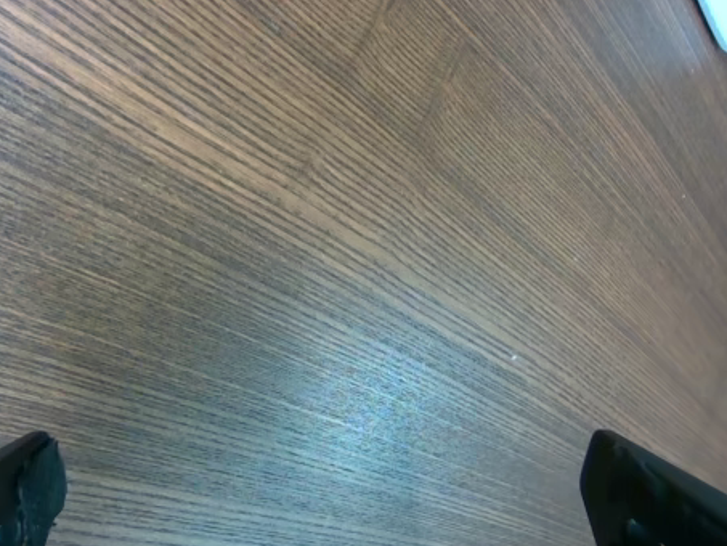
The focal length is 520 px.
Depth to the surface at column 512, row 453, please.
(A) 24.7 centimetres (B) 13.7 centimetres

(A) 24.7 centimetres

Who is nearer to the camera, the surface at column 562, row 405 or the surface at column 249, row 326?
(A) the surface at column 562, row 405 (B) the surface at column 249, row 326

(B) the surface at column 249, row 326

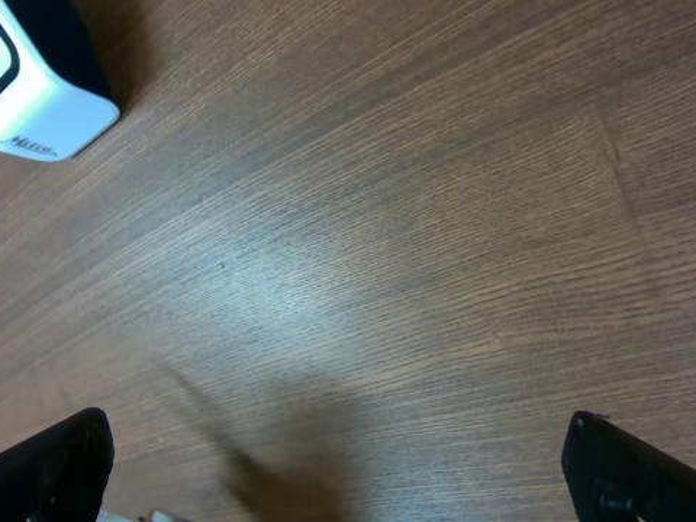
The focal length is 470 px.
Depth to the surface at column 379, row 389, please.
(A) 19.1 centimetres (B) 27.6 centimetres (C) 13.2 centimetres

(B) 27.6 centimetres

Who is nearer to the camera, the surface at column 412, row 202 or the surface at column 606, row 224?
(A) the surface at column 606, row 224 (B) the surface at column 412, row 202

(A) the surface at column 606, row 224

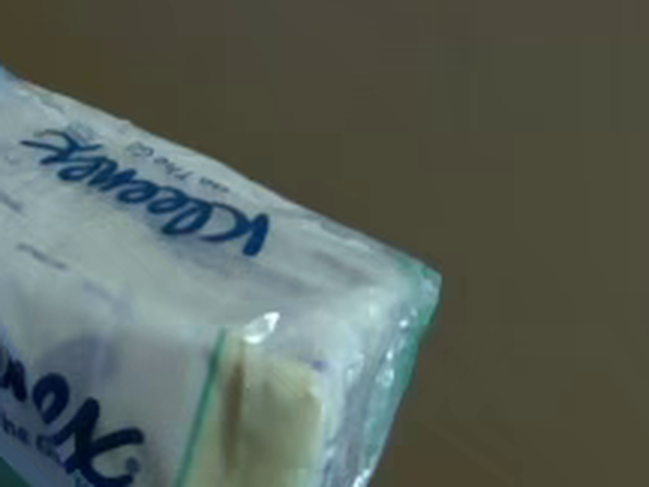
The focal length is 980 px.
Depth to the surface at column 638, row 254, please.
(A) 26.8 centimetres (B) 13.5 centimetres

(A) 26.8 centimetres

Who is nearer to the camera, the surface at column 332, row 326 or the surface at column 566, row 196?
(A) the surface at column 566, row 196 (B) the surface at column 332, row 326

(B) the surface at column 332, row 326

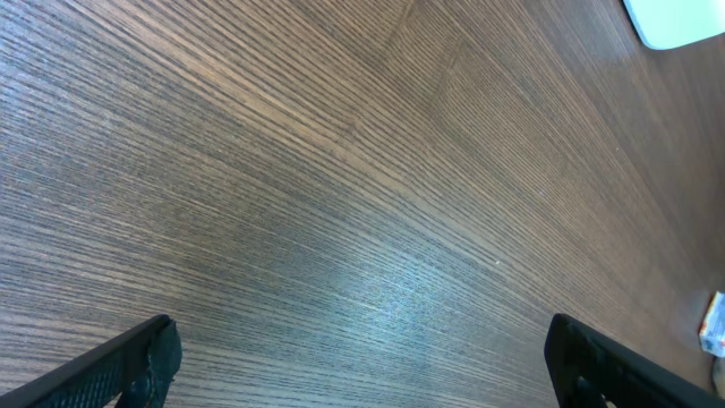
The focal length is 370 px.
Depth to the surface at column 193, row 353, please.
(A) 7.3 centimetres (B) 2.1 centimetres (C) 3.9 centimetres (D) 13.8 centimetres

(D) 13.8 centimetres

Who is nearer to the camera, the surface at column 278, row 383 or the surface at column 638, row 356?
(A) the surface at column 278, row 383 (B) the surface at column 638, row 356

(B) the surface at column 638, row 356

